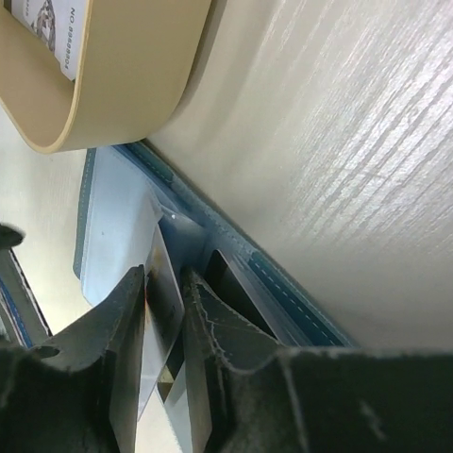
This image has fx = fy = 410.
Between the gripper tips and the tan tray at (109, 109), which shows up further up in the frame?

The tan tray at (109, 109).

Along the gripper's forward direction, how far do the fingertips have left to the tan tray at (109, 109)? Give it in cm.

Roughly 1.9cm.

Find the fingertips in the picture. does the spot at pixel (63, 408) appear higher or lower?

Lower.

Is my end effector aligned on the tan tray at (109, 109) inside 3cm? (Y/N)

N

